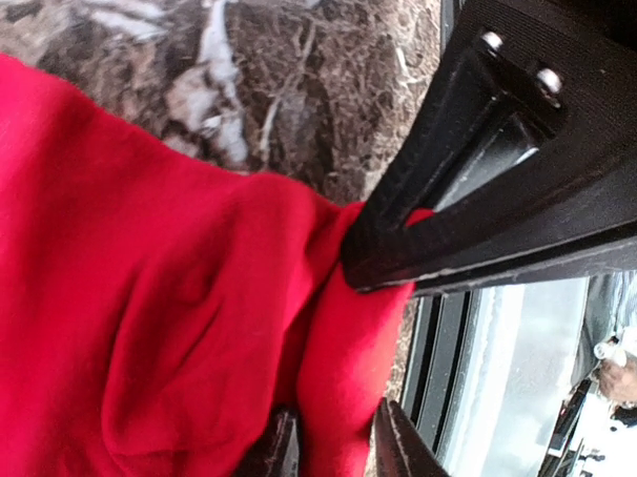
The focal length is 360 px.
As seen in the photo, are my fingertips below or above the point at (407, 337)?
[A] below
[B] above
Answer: A
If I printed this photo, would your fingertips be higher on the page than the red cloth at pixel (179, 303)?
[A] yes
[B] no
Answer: B
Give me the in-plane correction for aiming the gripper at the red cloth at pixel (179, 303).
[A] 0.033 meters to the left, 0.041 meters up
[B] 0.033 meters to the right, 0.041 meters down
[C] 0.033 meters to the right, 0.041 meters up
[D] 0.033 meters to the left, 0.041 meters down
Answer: A
